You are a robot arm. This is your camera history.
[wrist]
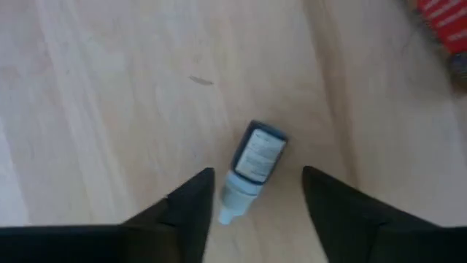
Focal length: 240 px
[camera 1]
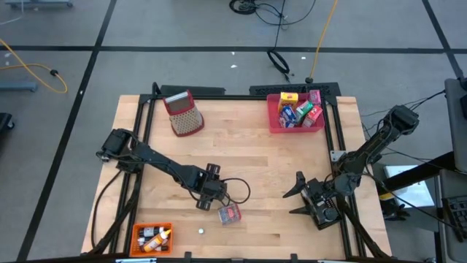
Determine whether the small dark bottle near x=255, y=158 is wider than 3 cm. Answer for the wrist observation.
Nope
